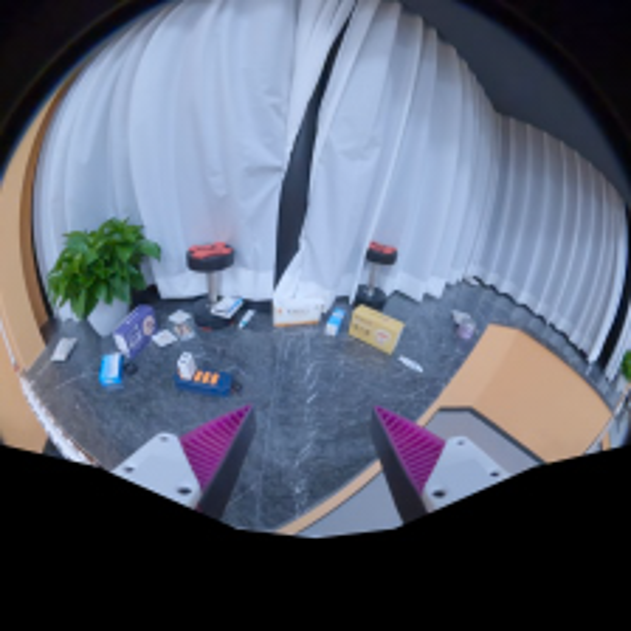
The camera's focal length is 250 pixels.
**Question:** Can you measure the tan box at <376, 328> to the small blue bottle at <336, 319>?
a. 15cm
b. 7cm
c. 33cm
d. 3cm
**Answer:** a.

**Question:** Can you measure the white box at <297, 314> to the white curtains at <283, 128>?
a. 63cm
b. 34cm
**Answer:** a.

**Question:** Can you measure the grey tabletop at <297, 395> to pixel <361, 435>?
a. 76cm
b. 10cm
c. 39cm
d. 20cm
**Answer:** d.

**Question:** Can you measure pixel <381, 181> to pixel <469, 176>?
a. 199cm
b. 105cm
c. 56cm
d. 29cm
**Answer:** c.

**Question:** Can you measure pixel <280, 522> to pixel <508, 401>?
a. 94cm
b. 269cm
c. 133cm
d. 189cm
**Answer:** d.

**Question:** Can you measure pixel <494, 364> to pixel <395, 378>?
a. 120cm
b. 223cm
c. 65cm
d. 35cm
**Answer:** a.

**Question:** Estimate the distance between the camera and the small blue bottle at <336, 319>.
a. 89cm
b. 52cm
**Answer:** a.

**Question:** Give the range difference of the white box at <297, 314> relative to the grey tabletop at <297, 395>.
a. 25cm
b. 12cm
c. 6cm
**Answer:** a.

